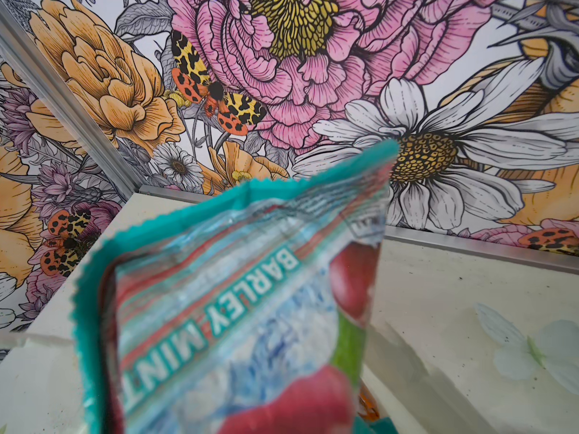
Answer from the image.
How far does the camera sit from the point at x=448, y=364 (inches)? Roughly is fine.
13
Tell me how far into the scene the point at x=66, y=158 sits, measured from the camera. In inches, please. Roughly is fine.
19
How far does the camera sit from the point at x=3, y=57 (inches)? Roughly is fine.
15
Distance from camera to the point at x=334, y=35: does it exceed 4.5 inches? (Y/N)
Y
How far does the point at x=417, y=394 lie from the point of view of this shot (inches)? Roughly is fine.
12
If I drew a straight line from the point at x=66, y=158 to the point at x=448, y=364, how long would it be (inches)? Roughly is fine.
30
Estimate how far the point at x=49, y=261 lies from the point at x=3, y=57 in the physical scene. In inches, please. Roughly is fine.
14
